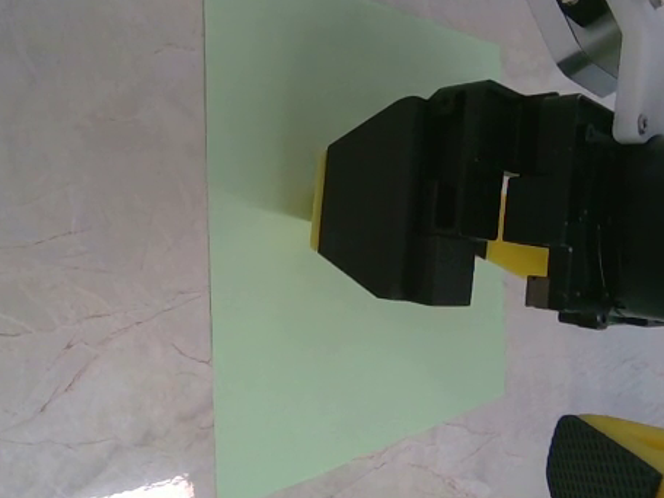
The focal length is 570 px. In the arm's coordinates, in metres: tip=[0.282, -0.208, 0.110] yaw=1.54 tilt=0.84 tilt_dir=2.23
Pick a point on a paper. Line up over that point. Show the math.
Paper: pixel (331, 373)
Where the gripper would land: (52, 365)
Gap right in the picture: about 0.115 m
Gap up in the picture: about -0.018 m
Picture right, in the arm's axes = (cos(yaw), sin(yaw)) = (cos(1.54), sin(1.54)) = (0.031, 1.000)
Picture up, in the arm's axes = (-sin(yaw), cos(yaw)) = (-1.000, 0.031)
Move = gap right * picture right + gap up * picture up = 0.115 * (0.031, 1.000) + (-0.018) * (-1.000, 0.031) = (0.022, 0.114) m
Target = tip + move = (0.282, -0.208) + (0.022, 0.114) = (0.304, -0.094) m
Length of the move = sqrt(0.022^2 + 0.114^2) = 0.116 m
Already lined up (within 0.02 m)? 0.116 >= 0.02, so no
